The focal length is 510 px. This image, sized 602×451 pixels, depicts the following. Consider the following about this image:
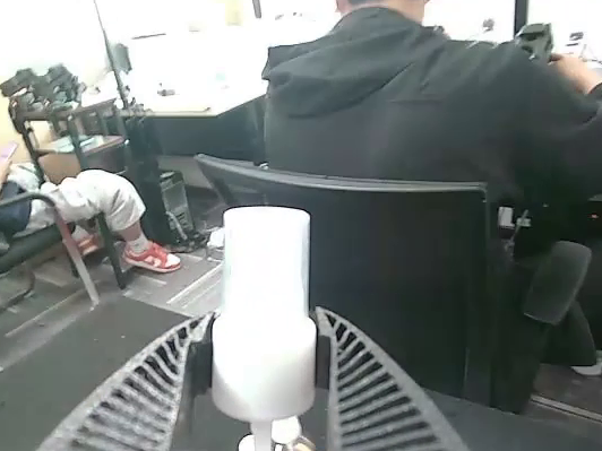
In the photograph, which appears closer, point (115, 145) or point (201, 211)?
point (115, 145)

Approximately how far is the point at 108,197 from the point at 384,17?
146.1 cm

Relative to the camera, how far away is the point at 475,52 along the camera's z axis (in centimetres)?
63.7

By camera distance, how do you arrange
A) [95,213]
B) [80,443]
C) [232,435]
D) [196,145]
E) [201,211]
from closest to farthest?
[80,443]
[232,435]
[95,213]
[196,145]
[201,211]

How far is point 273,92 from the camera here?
733 millimetres

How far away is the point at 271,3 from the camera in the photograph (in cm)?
230.9

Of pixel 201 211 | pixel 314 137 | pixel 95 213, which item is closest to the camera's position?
pixel 314 137

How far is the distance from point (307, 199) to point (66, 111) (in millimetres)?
1579

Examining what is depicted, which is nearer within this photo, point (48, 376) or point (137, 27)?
point (48, 376)

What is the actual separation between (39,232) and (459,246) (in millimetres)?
1602

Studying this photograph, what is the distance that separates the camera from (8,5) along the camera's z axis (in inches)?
100.17

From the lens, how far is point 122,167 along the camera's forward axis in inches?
85.86

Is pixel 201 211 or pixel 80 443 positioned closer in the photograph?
pixel 80 443

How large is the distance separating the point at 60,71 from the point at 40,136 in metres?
0.275

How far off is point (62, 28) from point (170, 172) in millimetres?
1070

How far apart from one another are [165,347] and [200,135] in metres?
2.176

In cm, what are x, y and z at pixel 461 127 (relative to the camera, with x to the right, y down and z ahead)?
(19.1, -11.8, 62.7)

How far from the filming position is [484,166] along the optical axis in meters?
0.640

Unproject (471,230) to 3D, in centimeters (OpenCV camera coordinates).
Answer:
(19.2, 0.5, 59.1)

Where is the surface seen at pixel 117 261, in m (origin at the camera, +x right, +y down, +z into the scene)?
(-0.753, 0.148, 2.063)

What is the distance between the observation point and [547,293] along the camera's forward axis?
80.0 centimetres

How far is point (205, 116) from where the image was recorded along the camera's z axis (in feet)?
6.603

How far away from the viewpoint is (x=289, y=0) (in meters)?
2.271
